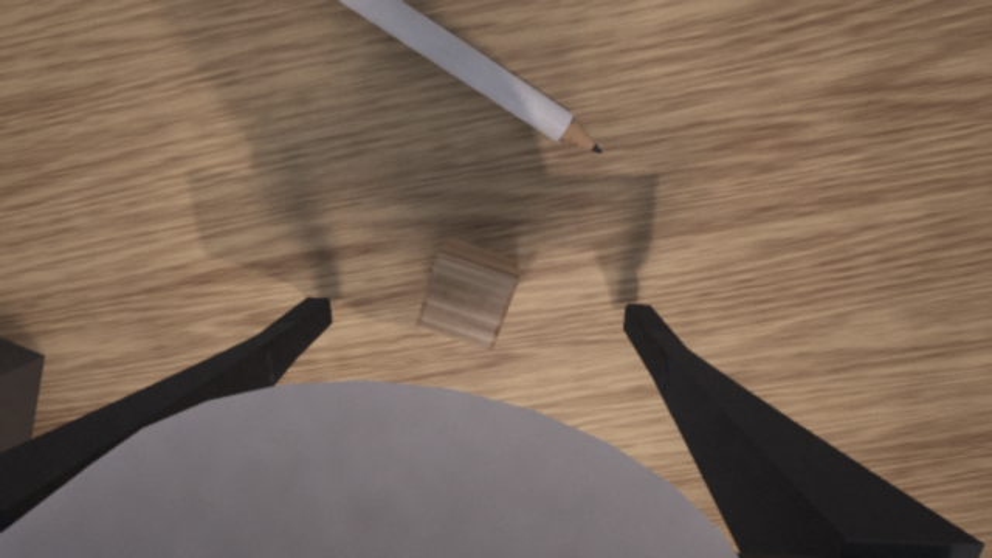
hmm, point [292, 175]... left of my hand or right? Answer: Left
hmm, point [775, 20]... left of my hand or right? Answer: Right
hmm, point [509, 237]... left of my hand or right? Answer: Right
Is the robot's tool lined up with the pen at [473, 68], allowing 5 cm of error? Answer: No
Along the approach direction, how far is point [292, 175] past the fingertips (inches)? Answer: 0.4 in
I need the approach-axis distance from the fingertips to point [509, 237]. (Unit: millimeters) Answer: 11 mm
